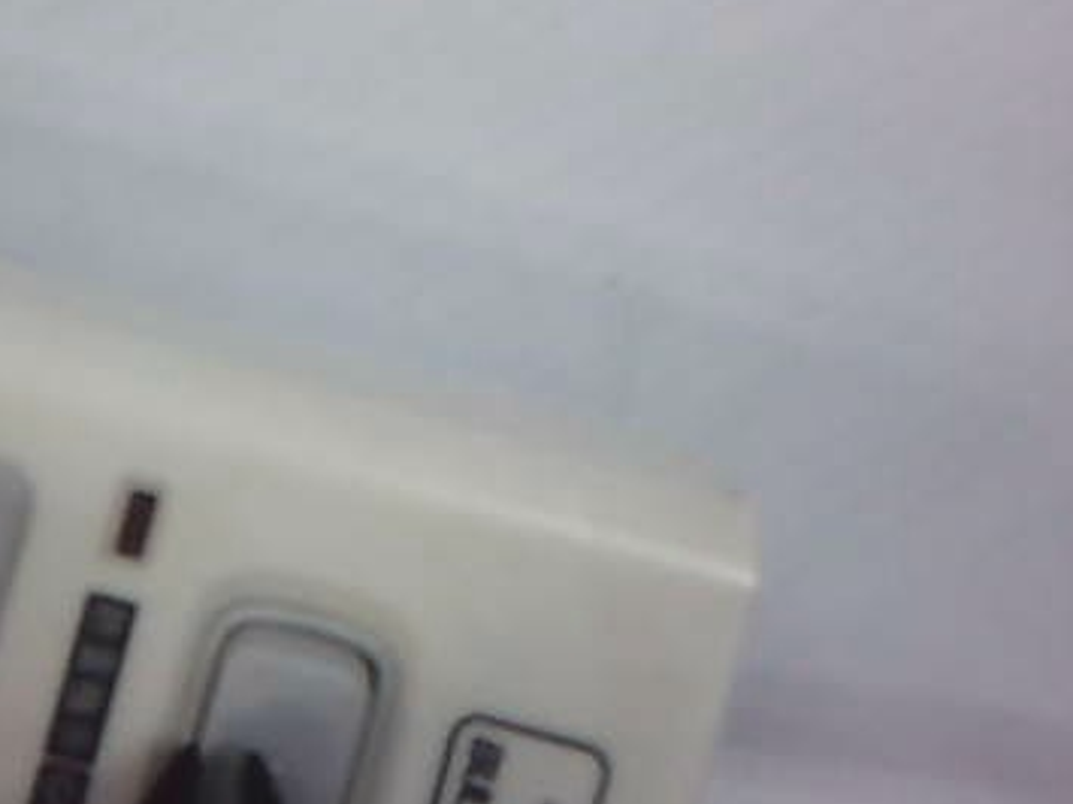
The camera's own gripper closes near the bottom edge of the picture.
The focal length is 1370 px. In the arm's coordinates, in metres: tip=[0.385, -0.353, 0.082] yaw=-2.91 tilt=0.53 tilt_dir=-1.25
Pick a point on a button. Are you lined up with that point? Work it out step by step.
Button: at (279, 714)
Going straight down, the gripper lands at: (233, 736)
Gap right in the image ≈ 0.003 m
Gap up in the image ≈ 0.001 m
Image right, in the arm's axes = (cos(yaw), sin(yaw)) = (cos(-2.91), sin(-2.91)) = (-0.973, -0.230)
Image up, in the arm's axes = (-sin(yaw), cos(yaw)) = (0.230, -0.973)
Move = gap right × image right + gap up × image up = 0.003 × (-0.973, -0.230) + 0.001 × (0.230, -0.973) = (-0.003, -0.002) m
Goal = tip + move = (0.385, -0.353) + (-0.003, -0.002) = (0.382, -0.355) m
Distance to move = √((-0.003)² + (-0.002)²) = 0.004 m
Lined up (within 0.02 m)? 0.004 < 0.02, so yes
